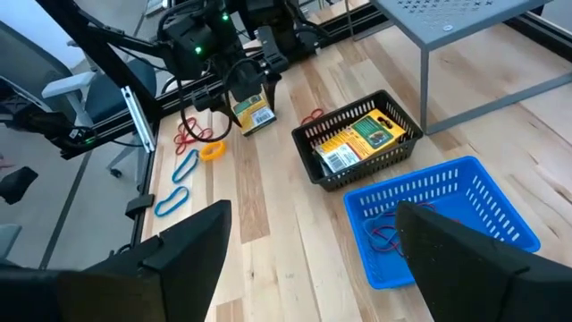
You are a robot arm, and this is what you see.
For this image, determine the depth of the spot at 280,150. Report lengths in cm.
about 50.9 cm
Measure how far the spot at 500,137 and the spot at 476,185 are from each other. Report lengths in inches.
about 4.5 in
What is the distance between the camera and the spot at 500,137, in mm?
about 385 mm
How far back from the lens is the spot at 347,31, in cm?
about 64.4 cm
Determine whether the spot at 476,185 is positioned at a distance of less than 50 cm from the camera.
yes
